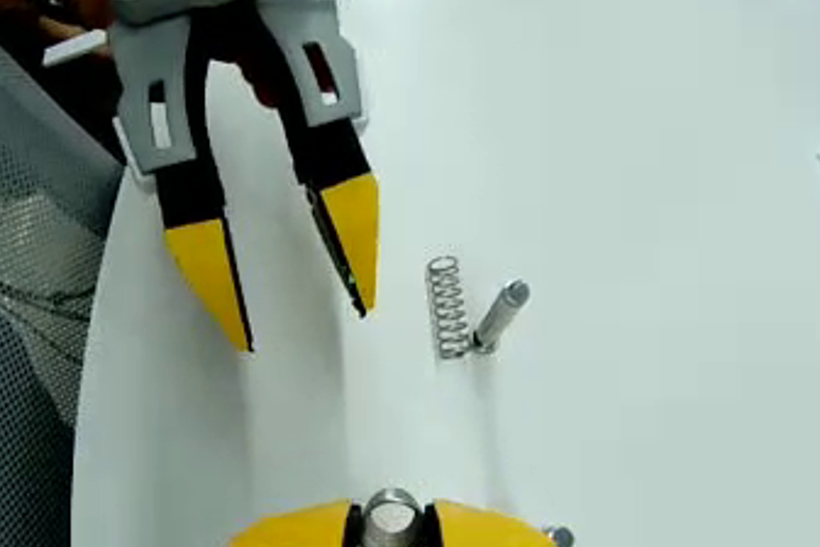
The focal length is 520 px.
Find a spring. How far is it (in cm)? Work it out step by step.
Location: (442, 274)
Edges: (441, 256), (455, 358)
Apparent size = √((455 - 441)² + (358 - 256)²) = 103 px
Actual size ≈ 5.5 cm
Depth = focal length × actual size / apparent size = 520 × 5.5 / 103 = 27.8 cm
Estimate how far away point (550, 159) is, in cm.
32.0
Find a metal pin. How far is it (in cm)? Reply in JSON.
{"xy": [508, 304], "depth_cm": 20.6}
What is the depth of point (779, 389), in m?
0.252
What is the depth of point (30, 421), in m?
0.209
